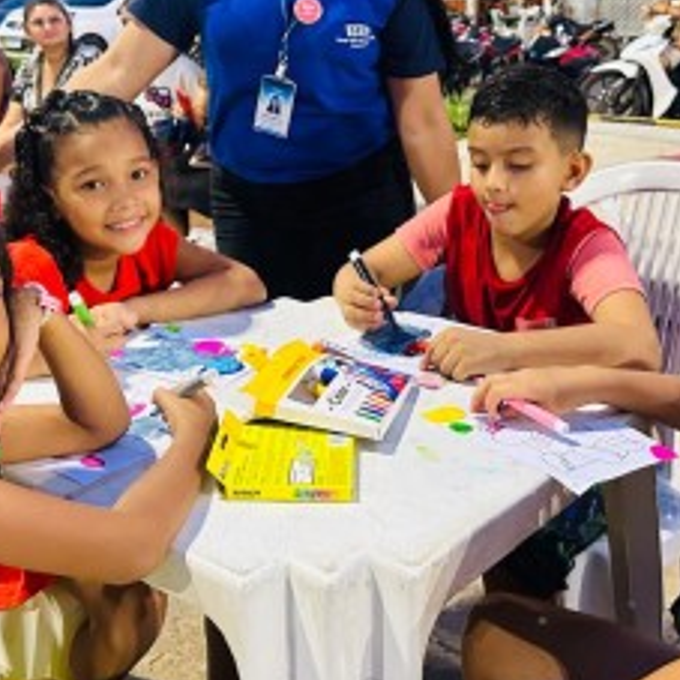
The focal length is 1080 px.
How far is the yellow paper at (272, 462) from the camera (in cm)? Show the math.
Opposite edges: (208, 453), (358, 484)
Actual span ≈ 19.6 cm
Span in pixels = √((358 - 208)² + (484 - 453)²) = 153 px
Depth = focal length × actual span / span in pixels = 1080 × 19.6 / 153 = 138.4 cm
